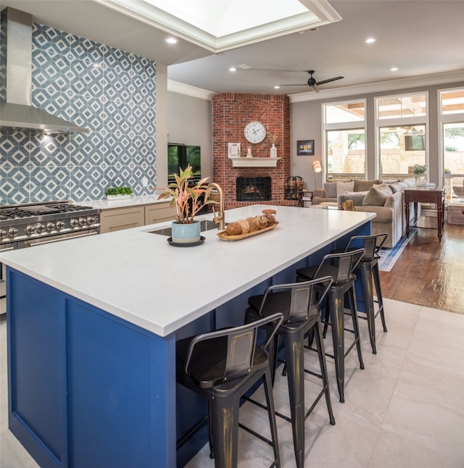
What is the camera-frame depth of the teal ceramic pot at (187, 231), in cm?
186.6
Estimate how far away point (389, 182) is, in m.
7.695
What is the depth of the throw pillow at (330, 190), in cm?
824.2
